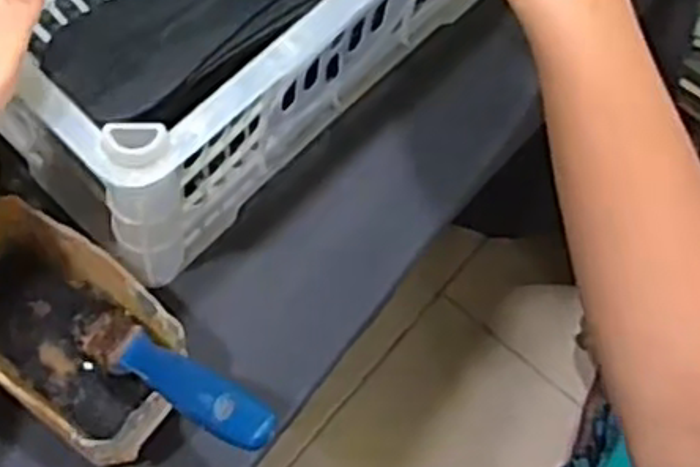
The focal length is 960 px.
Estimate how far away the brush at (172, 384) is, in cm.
41.7
